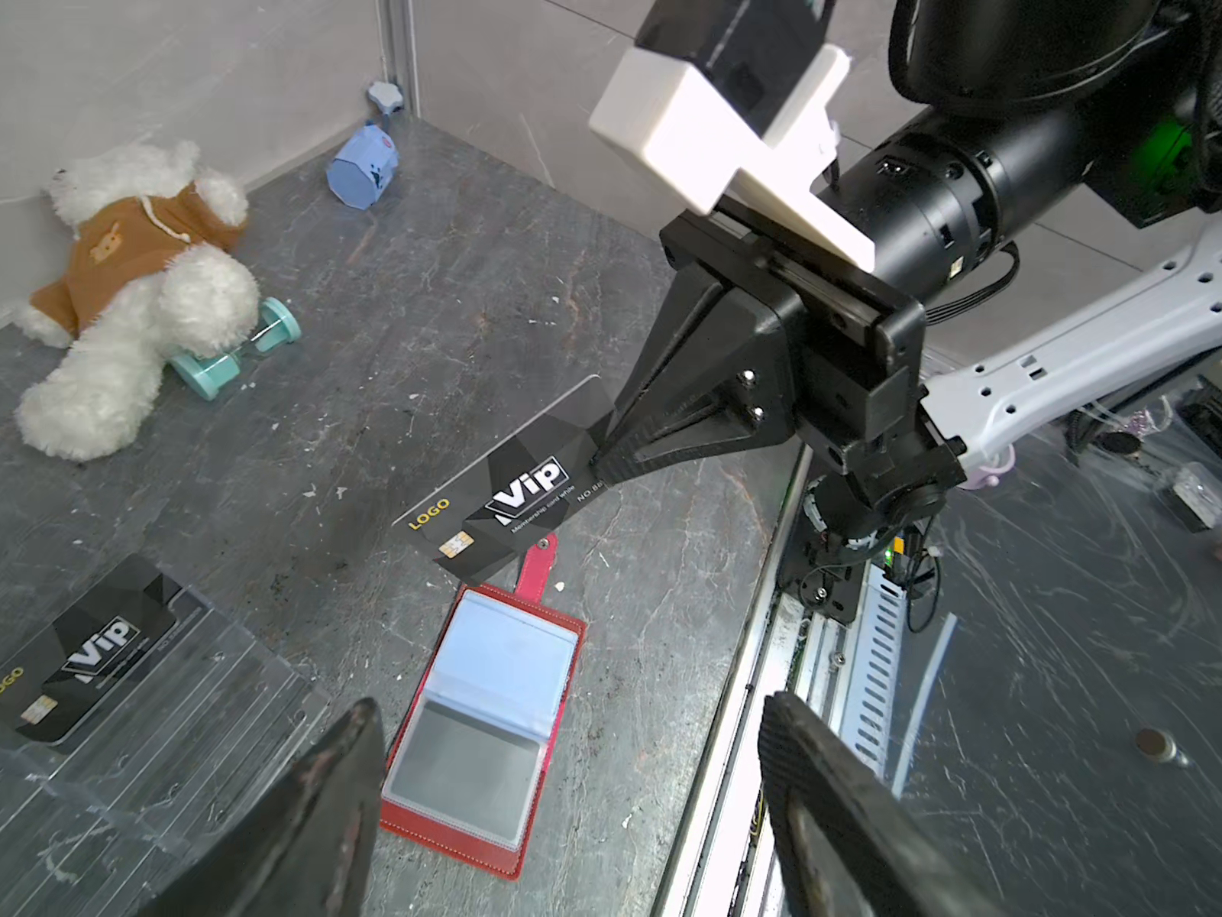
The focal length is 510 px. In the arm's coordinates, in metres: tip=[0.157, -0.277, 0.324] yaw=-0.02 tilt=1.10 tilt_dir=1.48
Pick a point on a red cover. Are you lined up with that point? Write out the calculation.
Red cover: at (503, 861)
Going straight down, the gripper lands at: (507, 807)
Offset right in the image ≈ 0.000 m
Offset up in the image ≈ -0.027 m
Image right, in the arm's axes = (cos(yaw), sin(yaw)) = (cos(-0.02), sin(-0.02)) = (1.000, -0.020)
Image up, in the arm's axes = (-sin(yaw), cos(yaw)) = (0.020, 1.000)
Move = offset right · image right + offset up · image up = 0.000 · (1.000, -0.020) + (-0.027) · (0.020, 1.000) = (-0.001, -0.027) m
Goal = tip + move = (0.157, -0.277) + (-0.001, -0.027) = (0.156, -0.304) m
Distance to move = √((-0.001)² + (-0.027)²) = 0.027 m
Lined up (within 0.02 m)? 0.027 ≥ 0.02, so no
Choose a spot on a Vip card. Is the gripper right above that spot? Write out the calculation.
Vip card: at (518, 491)
Going straight down, the gripper lands at: (507, 807)
Offset right in the image ≈ -0.011 m (as if seen from straight overhead; perspective puts the point's pixel right of the landing spot)
Offset up in the image ≈ 0.080 m
Image right, in the arm's axes = (cos(yaw), sin(yaw)) = (cos(-0.02), sin(-0.02)) = (1.000, -0.020)
Image up, in the arm's axes = (-sin(yaw), cos(yaw)) = (0.020, 1.000)
Move = offset right · image right + offset up · image up = -0.011 · (1.000, -0.020) + 0.080 · (0.020, 1.000) = (-0.009, 0.080) m
Goal = tip + move = (0.157, -0.277) + (-0.009, 0.080) = (0.148, -0.197) m
Distance to move = √((-0.009)² + 0.080²) = 0.081 m
Lined up (within 0.02 m)? 0.081 ≥ 0.02, so no
